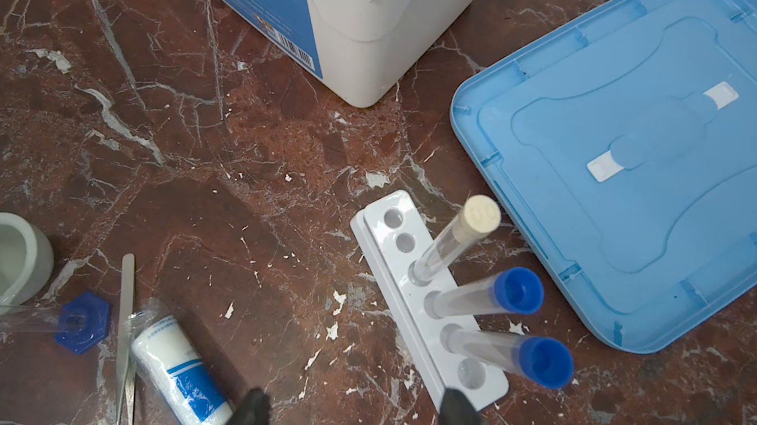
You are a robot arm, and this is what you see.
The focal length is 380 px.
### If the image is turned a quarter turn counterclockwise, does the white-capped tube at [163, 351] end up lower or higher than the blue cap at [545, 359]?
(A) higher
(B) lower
B

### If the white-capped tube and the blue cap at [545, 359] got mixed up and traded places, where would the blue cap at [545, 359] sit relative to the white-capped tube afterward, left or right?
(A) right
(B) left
B

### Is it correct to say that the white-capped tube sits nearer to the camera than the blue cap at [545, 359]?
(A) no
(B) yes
A

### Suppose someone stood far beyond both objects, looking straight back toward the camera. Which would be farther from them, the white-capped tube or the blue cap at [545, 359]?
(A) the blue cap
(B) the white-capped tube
A

